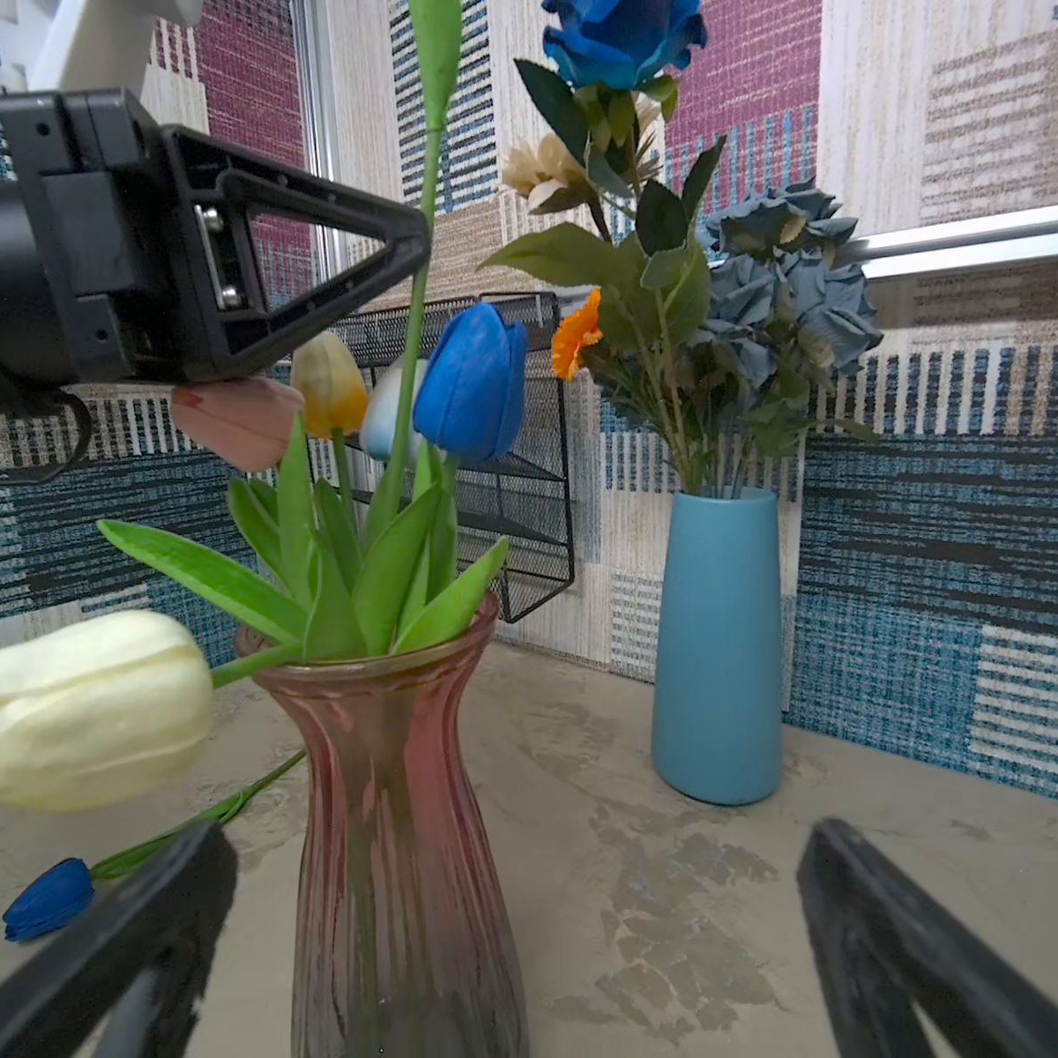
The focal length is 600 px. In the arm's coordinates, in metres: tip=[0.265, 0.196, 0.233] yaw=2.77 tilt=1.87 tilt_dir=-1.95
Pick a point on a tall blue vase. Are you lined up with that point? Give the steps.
Tall blue vase: pixel (716, 743)
Where the gripper would land if it went straight down: below the picture
Error right in the picture: about 0.144 m
Error up in the picture: about 0.317 m
Picture right, in the arm's axes = (cos(yaw), sin(yaw)) = (cos(2.77), sin(2.77)) = (-0.932, 0.363)
Picture up, in the arm's axes = (-sin(yaw), cos(yaw)) = (-0.363, -0.932)
Move = error right * picture right + error up * picture up = 0.144 * (-0.932, 0.363) + 0.317 * (-0.363, -0.932) = (-0.249, -0.243) m
New position = tip + move = (0.265, 0.196) + (-0.249, -0.243) = (0.016, -0.047) m
Length of the move = sqrt((-0.249)^2 + (-0.243)^2) = 0.348 m
Lined up (within 0.02 m)? 0.348 >= 0.02, so no
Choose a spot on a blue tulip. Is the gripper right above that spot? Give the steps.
Blue tulip: pixel (469, 406)
Where the gripper would land if it went straight down: below the picture
Error right in the picture: about -0.010 m
Error up in the picture: about 0.092 m
Picture right, in the arm's axes = (cos(yaw), sin(yaw)) = (cos(2.77), sin(2.77)) = (-0.932, 0.363)
Picture up, in the arm's axes = (-sin(yaw), cos(yaw)) = (-0.363, -0.932)
Move = error right * picture right + error up * picture up = -0.010 * (-0.932, 0.363) + 0.092 * (-0.363, -0.932) = (-0.024, -0.089) m
New position = tip + move = (0.265, 0.196) + (-0.024, -0.089) = (0.241, 0.107) m
Length of the move = sqrt((-0.024)^2 + (-0.089)^2) = 0.092 m
Lined up (within 0.02 m)? 0.092 >= 0.02, so no
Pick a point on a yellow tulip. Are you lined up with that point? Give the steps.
Yellow tulip: pixel (328, 383)
Where the gripper would land if it went straight down: below the picture
Error right in the picture: about -0.077 m
Error up in the picture: about 0.181 m
Picture right, in the arm's axes = (cos(yaw), sin(yaw)) = (cos(2.77), sin(2.77)) = (-0.932, 0.363)
Picture up, in the arm's axes = (-sin(yaw), cos(yaw)) = (-0.363, -0.932)
Move = error right * picture right + error up * picture up = -0.077 * (-0.932, 0.363) + 0.181 * (-0.363, -0.932) = (0.006, -0.197) m
New position = tip + move = (0.265, 0.196) + (0.006, -0.197) = (0.271, -0.001) m
Length of the move = sqrt(0.006^2 + (-0.197)^2) = 0.197 m
Lined up (within 0.02 m)? 0.197 >= 0.02, so no
